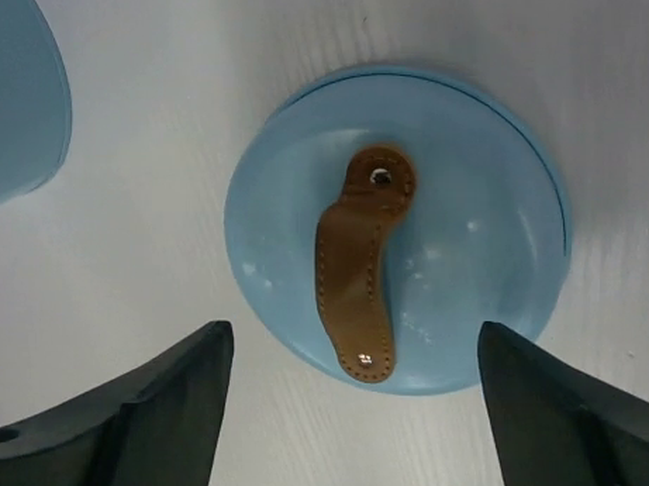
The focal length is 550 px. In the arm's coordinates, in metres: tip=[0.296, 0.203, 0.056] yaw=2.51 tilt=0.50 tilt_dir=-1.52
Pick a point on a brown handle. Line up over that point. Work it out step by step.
Brown handle: at (356, 224)
Where the gripper would land: (366, 312)
Gap right in the picture ≈ -0.002 m
Gap up in the picture ≈ 0.027 m
Picture right, in the arm's axes = (cos(yaw), sin(yaw)) = (cos(2.51), sin(2.51)) = (-0.807, 0.590)
Picture up, in the arm's axes = (-sin(yaw), cos(yaw)) = (-0.590, -0.807)
Move = gap right × picture right + gap up × picture up = -0.002 × (-0.807, 0.590) + 0.027 × (-0.590, -0.807) = (-0.014, -0.023) m
Goal = tip + move = (0.296, 0.203) + (-0.014, -0.023) = (0.282, 0.180) m
Distance to move = √((-0.014)² + (-0.023)²) = 0.027 m
Already lined up (within 0.02 m)? 0.027 ≥ 0.02, so no
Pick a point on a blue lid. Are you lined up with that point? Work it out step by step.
Blue lid: at (477, 252)
Where the gripper would land: (366, 312)
Gap right in the picture ≈ 0.028 m
Gap up in the picture ≈ 0.017 m
Picture right, in the arm's axes = (cos(yaw), sin(yaw)) = (cos(2.51), sin(2.51)) = (-0.807, 0.590)
Picture up, in the arm's axes = (-sin(yaw), cos(yaw)) = (-0.590, -0.807)
Move = gap right × picture right + gap up × picture up = 0.028 × (-0.807, 0.590) + 0.017 × (-0.590, -0.807) = (-0.033, 0.003) m
Goal = tip + move = (0.296, 0.203) + (-0.033, 0.003) = (0.263, 0.206) m
Distance to move = √((-0.033)² + 0.003²) = 0.033 m
Lined up (within 0.02 m)? 0.033 ≥ 0.02, so no
